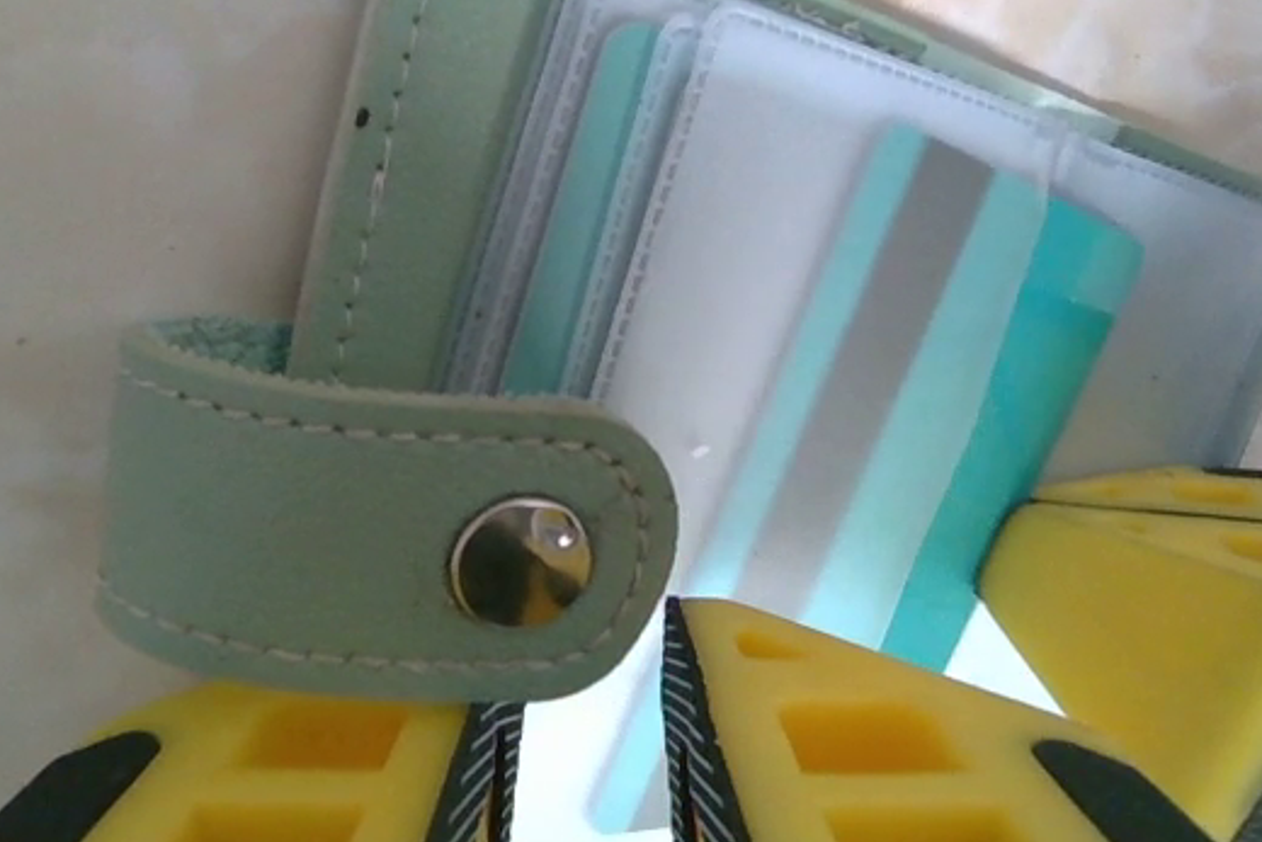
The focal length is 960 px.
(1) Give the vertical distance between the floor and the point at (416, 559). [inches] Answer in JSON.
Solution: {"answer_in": 1.0}
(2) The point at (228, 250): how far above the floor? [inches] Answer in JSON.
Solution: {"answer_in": 0.0}
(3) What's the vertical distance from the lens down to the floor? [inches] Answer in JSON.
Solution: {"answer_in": 3.2}
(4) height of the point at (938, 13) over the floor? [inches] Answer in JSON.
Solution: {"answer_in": 0.0}
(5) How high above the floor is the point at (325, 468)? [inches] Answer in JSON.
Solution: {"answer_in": 0.9}
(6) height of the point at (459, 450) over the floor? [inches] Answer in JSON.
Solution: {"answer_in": 1.0}
